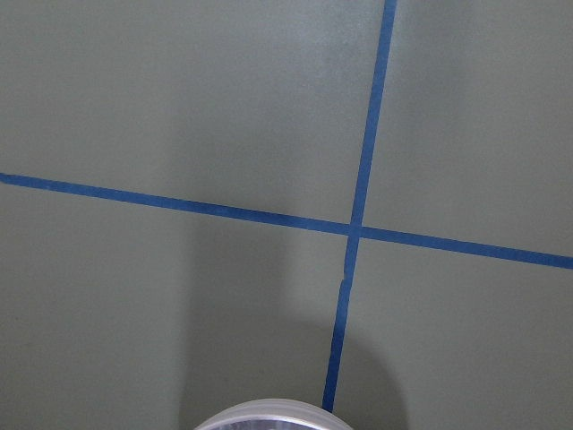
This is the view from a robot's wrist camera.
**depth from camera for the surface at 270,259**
Roughly 37.1 cm.

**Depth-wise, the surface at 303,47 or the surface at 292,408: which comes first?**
It looks like the surface at 292,408 is nearer.

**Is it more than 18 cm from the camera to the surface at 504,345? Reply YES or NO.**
YES

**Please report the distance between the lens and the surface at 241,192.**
Close to 37.3 cm.

